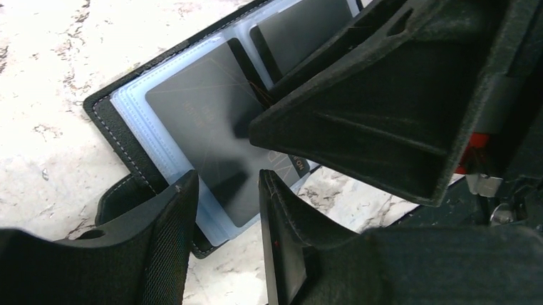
Panning a tight window horizontally from the dark grey card @ x=290, y=34 toward the black wallet: is that a pan to the right or left? Answer in JSON.
=> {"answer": "left"}
Seen by the camera, which item is not farther left, the black wallet or the dark grey card @ x=290, y=34? Answer in JSON.
=> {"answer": "the dark grey card"}
Reading the image from its top edge downward, does the black wallet come before the dark grey card @ x=290, y=34? Answer in JSON.
=> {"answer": "no"}
If you read the image row by row starting at the top edge, which of the dark grey card @ x=290, y=34 or the black wallet comes up first? Answer in JSON.
=> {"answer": "the dark grey card"}
